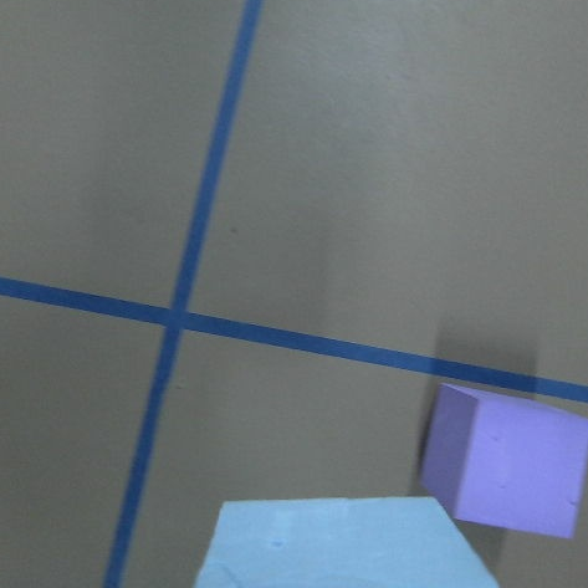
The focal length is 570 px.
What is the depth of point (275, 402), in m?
0.332
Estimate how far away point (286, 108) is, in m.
0.339
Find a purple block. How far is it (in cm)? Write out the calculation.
Pixel: (505, 458)
Edges: (493, 525), (517, 398)
Size in pixels = sqrt((517 - 493)^2 + (525 - 398)^2) = 129 px
Real size ≈ 6.2 cm
Distance from the camera = focal length * real size / size in pixels = 570 * 6.2 / 129 = 27.4 cm
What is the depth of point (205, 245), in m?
0.333
